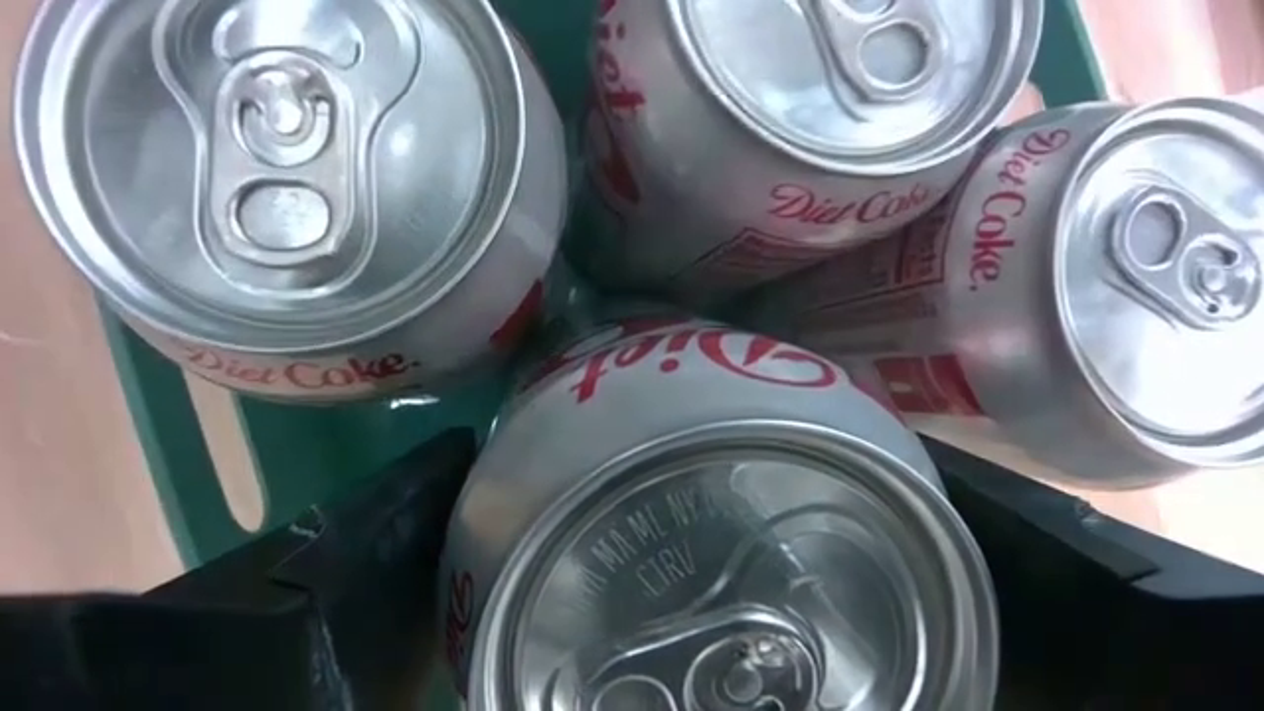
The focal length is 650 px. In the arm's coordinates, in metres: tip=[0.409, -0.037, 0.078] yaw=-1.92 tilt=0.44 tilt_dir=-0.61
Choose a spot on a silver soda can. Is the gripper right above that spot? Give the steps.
Silver soda can: at (713, 555)
Where the gripper would land: (693, 463)
Offset right in the image ≈ -0.006 m, after correcting for the viewing angle (in raw pixels, the point is right of the landing spot)
Offset up in the image ≈ -0.006 m
Image right, in the arm's axes = (cos(yaw), sin(yaw)) = (cos(-1.92), sin(-1.92)) = (-0.342, -0.940)
Image up, in the arm's axes = (-sin(yaw), cos(yaw)) = (0.940, -0.342)
Move = offset right × image right + offset up × image up = -0.006 × (-0.342, -0.940) + (-0.006) × (0.940, -0.342) = (-0.004, 0.008) m
Target = tip + move = (0.409, -0.037) + (-0.004, 0.008) = (0.405, -0.029) m
Distance to move = √((-0.004)² + 0.008²) = 0.009 m
Lined up (within 0.02 m)? 0.009 < 0.02, so yes
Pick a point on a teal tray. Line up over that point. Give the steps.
Teal tray: at (318, 445)
Where the gripper would land: (693, 463)
Offset right in the image ≈ -0.088 m
Offset up in the image ≈ -0.003 m
Image right, in the arm's axes = (cos(yaw), sin(yaw)) = (cos(-1.92), sin(-1.92)) = (-0.342, -0.940)
Image up, in the arm's axes = (-sin(yaw), cos(yaw)) = (0.940, -0.342)
Move = offset right × image right + offset up × image up = -0.088 × (-0.342, -0.940) + (-0.003) × (0.940, -0.342) = (0.027, 0.084) m
Target = tip + move = (0.409, -0.037) + (0.027, 0.084) = (0.436, 0.047) m
Distance to move = √(0.027² + 0.084²) = 0.088 m
Already lined up (within 0.02 m)? 0.088 ≥ 0.02, so no
